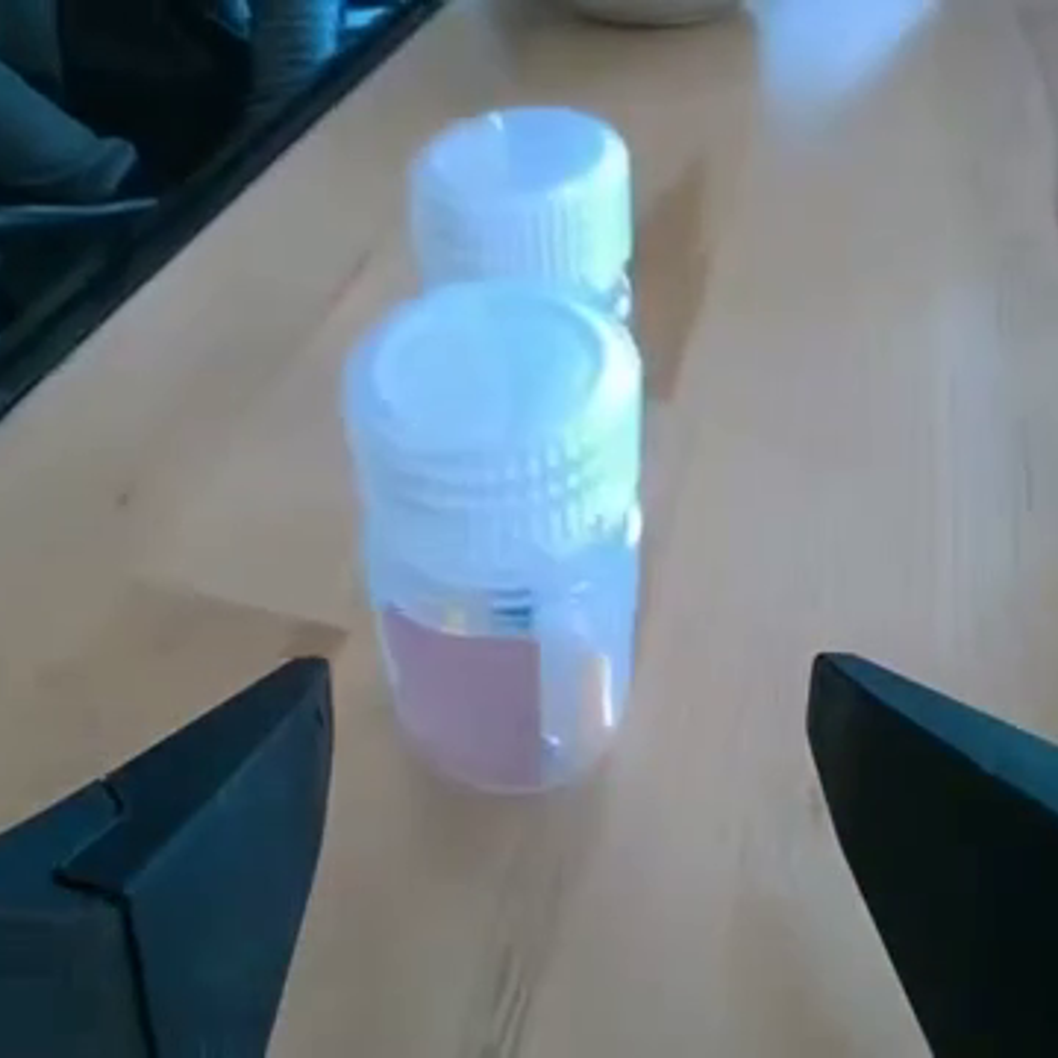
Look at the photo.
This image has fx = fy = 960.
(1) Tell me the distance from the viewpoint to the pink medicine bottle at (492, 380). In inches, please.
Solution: 3.9 in.
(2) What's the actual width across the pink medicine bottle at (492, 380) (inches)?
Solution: 1.3 in.
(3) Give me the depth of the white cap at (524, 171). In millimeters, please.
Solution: 132 mm.
